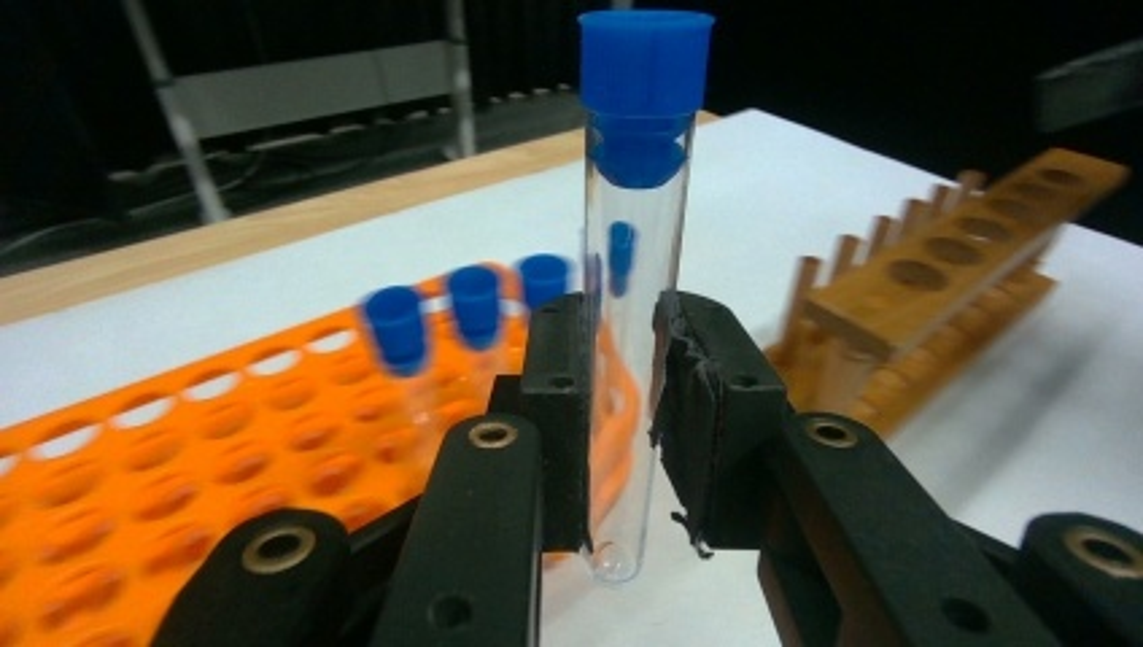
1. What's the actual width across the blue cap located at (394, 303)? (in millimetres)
Maybe 11 millimeters.
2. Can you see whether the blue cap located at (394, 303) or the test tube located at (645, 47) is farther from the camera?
It's the blue cap.
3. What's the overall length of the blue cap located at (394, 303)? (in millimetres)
21 millimeters or so.
